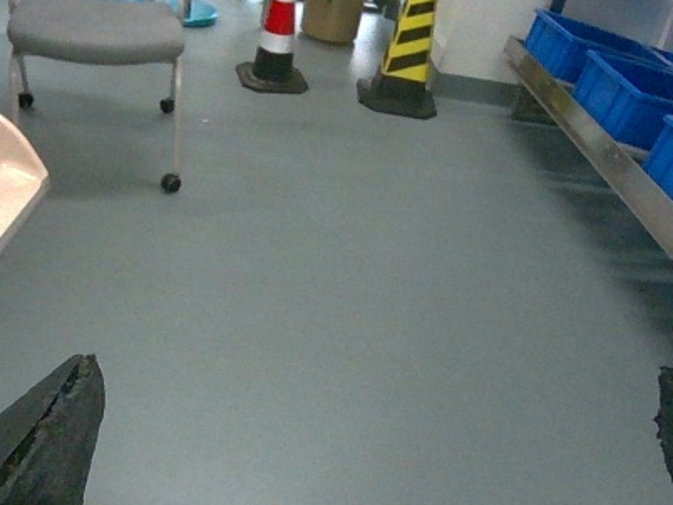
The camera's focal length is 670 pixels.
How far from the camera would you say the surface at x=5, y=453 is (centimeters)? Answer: Close to 7.4 centimeters.
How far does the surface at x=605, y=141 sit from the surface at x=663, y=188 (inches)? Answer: approx 12.4 inches
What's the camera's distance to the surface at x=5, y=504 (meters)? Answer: The camera is 0.071 meters from the surface at x=5, y=504.
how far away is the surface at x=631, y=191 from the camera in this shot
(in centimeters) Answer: 200.8 centimeters.
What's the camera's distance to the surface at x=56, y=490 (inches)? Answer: Approximately 3.3 inches.
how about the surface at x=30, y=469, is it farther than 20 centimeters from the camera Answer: No
